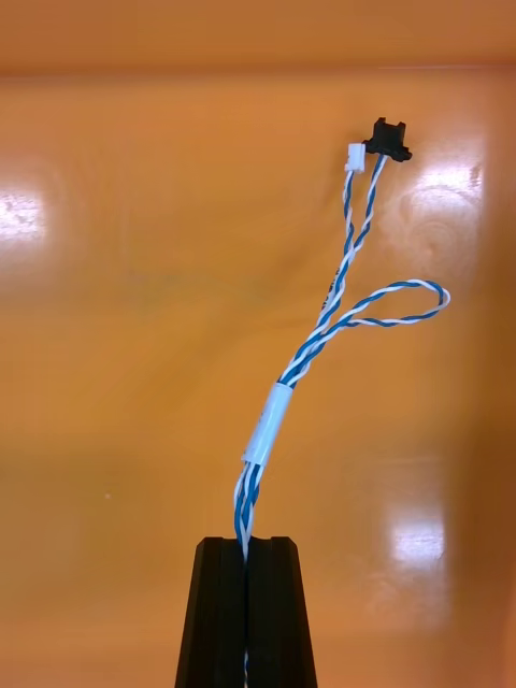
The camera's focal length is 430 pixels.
- depth to the surface at (x=486, y=328) (millimetres): 149
- the surface at (x=328, y=140) distance from viewpoint (millimetres): 133
- the surface at (x=86, y=249) z distance from camera (millimetres): 138
- estimated 3D distance, the surface at (x=86, y=249) to the surface at (x=212, y=56) (millimetres): 70
- camera range to the surface at (x=212, y=56) (millimetres): 123
